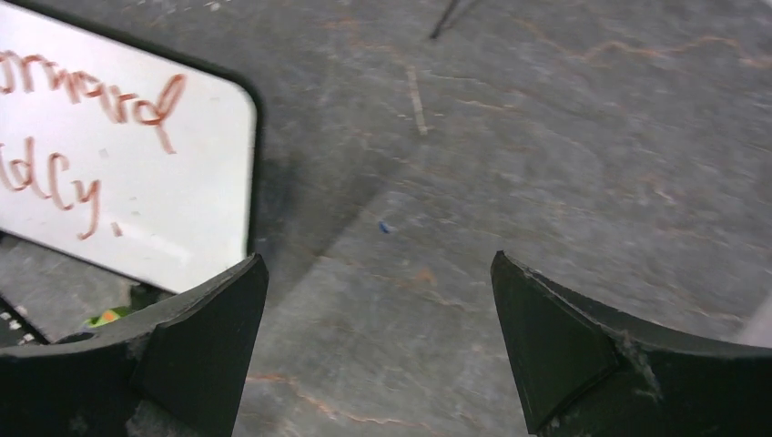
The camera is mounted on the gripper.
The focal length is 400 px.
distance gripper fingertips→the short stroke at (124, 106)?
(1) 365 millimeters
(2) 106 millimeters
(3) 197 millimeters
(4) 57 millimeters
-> 3
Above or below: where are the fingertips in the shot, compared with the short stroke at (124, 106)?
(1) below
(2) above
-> 1
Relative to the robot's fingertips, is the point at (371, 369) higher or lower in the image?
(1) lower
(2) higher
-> 1
